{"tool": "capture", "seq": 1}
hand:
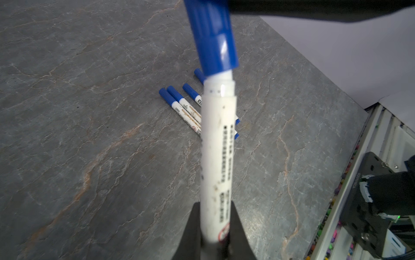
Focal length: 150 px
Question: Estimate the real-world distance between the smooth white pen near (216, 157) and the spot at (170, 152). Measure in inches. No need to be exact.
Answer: 7 inches

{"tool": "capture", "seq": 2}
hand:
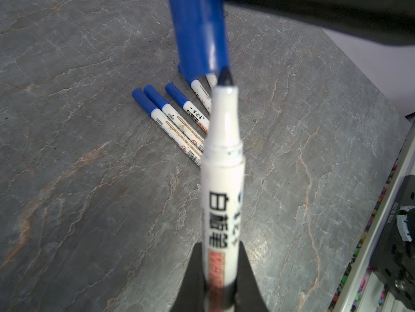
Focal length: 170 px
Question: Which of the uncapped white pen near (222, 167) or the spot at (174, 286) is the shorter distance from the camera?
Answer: the uncapped white pen near (222, 167)

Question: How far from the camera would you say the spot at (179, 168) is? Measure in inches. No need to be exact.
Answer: 8 inches

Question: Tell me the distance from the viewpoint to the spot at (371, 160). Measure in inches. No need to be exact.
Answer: 12 inches

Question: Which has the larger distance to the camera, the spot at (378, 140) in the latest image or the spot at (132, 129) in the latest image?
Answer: the spot at (378, 140) in the latest image

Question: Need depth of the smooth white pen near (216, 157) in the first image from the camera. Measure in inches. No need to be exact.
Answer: 2 inches

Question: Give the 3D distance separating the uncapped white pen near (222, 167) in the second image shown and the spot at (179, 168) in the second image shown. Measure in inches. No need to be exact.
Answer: 7 inches

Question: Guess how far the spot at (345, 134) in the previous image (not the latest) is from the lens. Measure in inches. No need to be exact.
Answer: 14 inches

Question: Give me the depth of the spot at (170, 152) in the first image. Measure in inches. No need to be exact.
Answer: 9 inches

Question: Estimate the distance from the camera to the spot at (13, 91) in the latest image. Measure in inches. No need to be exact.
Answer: 8 inches

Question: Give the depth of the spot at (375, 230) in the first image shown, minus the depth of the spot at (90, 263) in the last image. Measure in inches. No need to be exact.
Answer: 3 inches

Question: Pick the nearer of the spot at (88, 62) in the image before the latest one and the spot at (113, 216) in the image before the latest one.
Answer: the spot at (113, 216) in the image before the latest one

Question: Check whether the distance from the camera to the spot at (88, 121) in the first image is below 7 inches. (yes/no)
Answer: no

